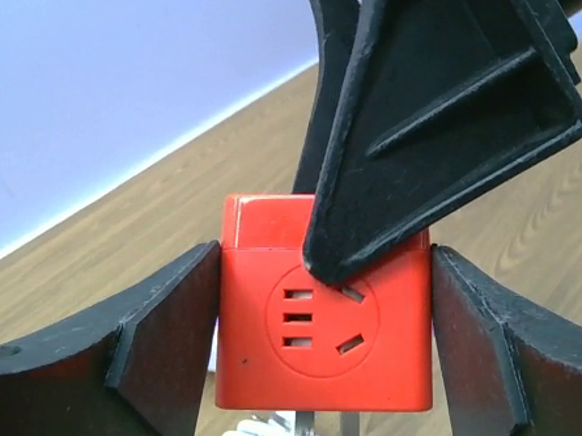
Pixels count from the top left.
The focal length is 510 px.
Is the separation between the red plug cube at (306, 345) and the tool tip below 4 cm? Yes or no? Yes
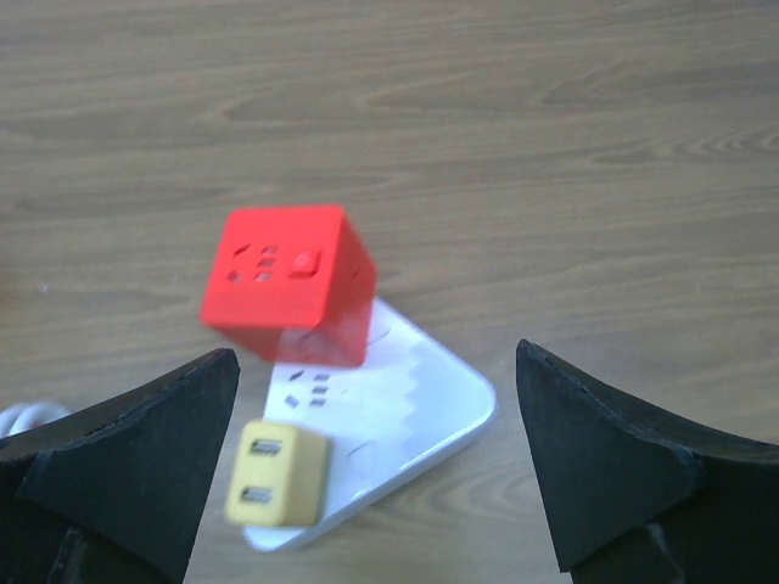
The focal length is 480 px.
Is the separation between the red cube socket and the tool tip below 12 cm? Yes or no? Yes
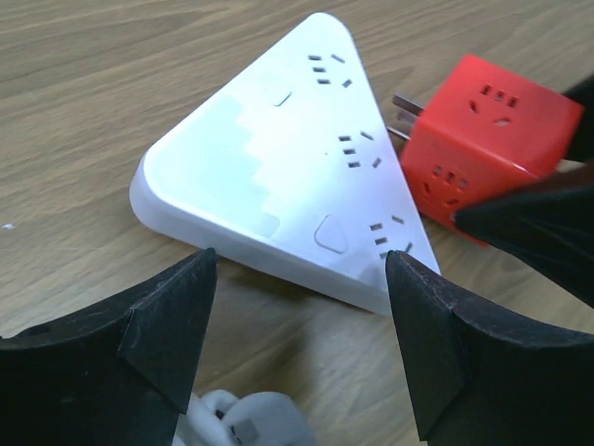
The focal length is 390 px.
Is the separation between the red plug cube and the tool tip below 23 cm? Yes or no? Yes
